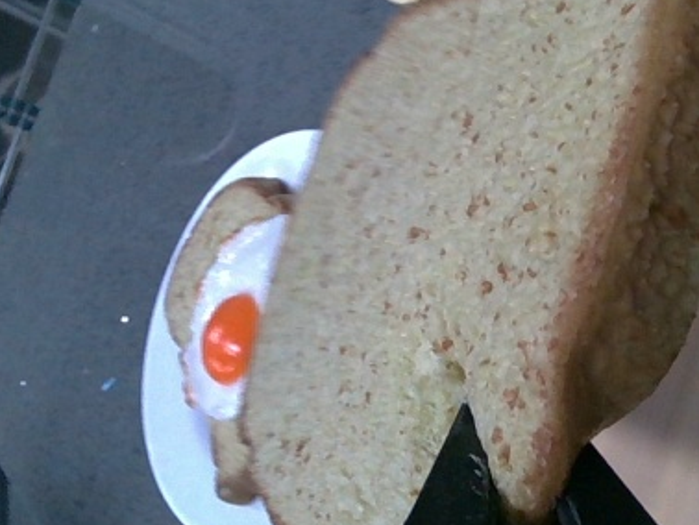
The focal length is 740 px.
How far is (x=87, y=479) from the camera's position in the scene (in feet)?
1.73

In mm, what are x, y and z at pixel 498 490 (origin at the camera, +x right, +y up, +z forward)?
(16, -25, 78)

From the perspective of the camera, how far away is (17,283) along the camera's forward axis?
0.74m

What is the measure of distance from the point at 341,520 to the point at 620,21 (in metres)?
0.09

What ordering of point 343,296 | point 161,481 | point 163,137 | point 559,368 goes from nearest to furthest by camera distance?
point 559,368 → point 343,296 → point 161,481 → point 163,137

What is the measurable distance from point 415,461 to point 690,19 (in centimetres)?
7.3

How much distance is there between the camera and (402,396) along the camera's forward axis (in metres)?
0.12

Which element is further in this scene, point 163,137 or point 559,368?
point 163,137

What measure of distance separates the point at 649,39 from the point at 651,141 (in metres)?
0.01

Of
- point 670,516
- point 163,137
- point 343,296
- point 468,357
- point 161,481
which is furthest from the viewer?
point 163,137

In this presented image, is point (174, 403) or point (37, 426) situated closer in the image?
point (174, 403)

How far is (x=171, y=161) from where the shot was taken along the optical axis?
561mm

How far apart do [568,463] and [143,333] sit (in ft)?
1.57

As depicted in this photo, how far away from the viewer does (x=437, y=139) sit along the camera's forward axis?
0.435ft

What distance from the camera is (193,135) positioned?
544 mm

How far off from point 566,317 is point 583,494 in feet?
0.06

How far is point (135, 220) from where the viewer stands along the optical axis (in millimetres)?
584

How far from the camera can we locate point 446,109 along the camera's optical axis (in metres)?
0.13

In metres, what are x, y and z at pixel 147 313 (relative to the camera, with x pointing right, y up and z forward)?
(-0.139, -0.035, 0.530)

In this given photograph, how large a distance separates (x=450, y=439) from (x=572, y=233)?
0.03 metres

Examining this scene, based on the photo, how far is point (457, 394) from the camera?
0.348 ft

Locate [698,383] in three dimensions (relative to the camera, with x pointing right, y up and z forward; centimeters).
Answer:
(10.5, -3.7, 21.2)

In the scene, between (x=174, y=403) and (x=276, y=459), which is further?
(x=174, y=403)
